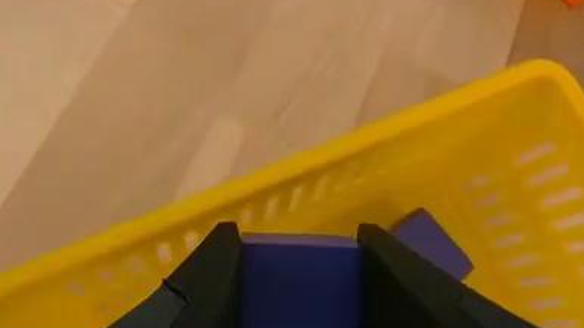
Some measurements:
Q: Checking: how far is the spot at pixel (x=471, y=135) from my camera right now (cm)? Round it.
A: 15 centimetres.
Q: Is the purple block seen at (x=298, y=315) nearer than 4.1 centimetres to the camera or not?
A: Nope.
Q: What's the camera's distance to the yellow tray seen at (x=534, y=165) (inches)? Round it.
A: 6 inches.
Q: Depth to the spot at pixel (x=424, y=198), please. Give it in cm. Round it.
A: 16 centimetres.
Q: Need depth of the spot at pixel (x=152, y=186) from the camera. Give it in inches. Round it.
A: 6 inches.
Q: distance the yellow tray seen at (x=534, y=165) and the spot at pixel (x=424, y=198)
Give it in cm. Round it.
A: 3 centimetres.
